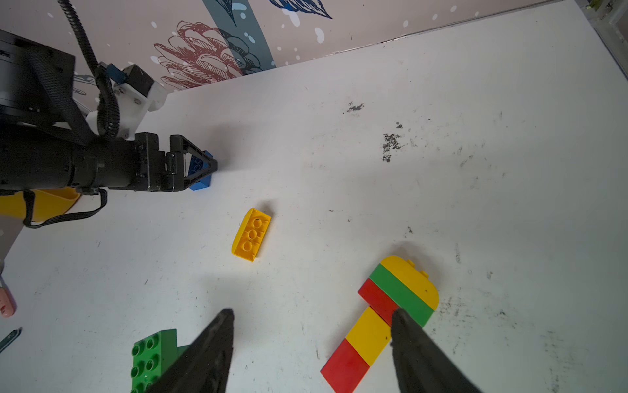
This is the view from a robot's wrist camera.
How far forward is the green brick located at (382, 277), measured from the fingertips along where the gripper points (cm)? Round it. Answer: 11cm
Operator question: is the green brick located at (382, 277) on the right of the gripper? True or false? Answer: true
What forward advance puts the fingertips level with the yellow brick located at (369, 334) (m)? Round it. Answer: 0.07m
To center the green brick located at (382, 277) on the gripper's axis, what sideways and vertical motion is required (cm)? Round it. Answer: 7cm right, 9cm down
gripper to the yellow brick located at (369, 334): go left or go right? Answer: right
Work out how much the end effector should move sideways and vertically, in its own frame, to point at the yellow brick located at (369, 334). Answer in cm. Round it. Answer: 6cm right, 13cm down
